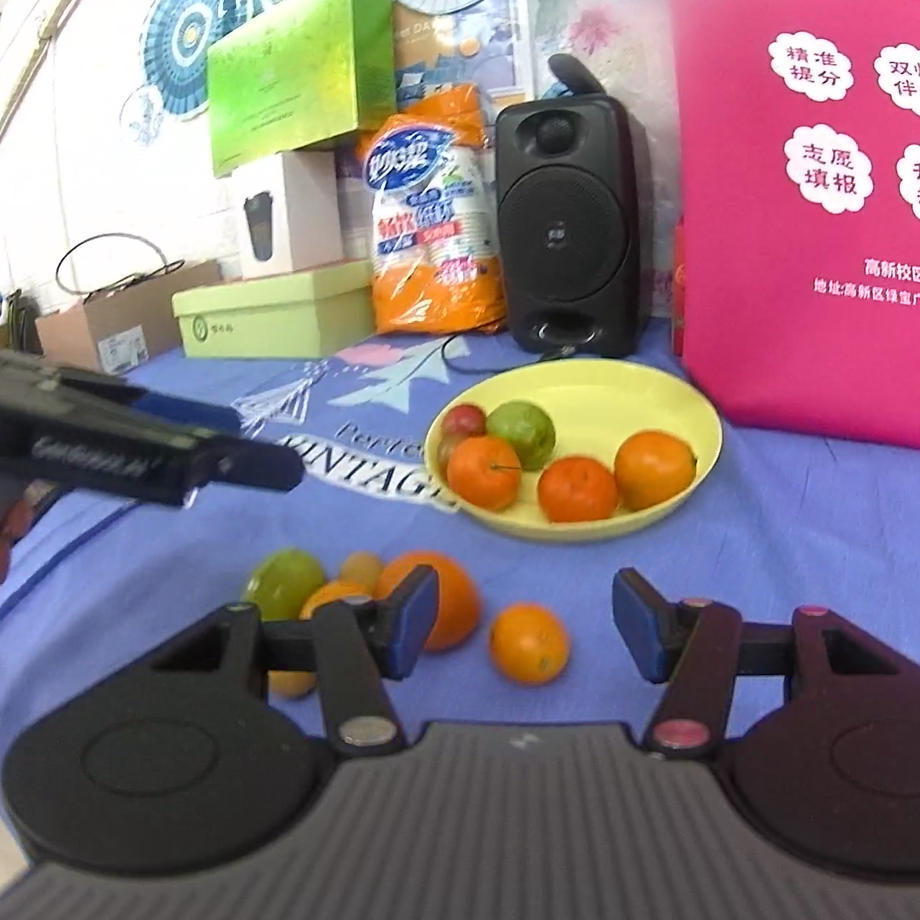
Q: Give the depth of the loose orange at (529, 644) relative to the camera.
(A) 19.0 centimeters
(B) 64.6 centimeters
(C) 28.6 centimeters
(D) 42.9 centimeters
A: (A)
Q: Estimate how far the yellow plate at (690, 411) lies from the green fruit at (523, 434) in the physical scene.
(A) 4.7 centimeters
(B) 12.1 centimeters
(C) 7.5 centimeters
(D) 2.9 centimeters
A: (B)
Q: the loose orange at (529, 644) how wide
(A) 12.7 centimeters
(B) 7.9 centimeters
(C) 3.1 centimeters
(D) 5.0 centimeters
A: (C)
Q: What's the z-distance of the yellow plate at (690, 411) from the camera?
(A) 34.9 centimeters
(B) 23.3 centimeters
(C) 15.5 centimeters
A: (A)
